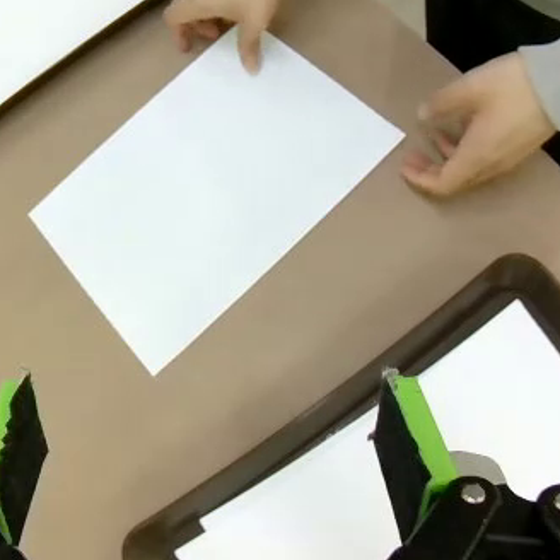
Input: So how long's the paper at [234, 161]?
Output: 29.3 cm.
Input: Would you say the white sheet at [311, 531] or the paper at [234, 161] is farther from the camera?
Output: The paper.
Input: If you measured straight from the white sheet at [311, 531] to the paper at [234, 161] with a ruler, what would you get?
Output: 31.7 cm.
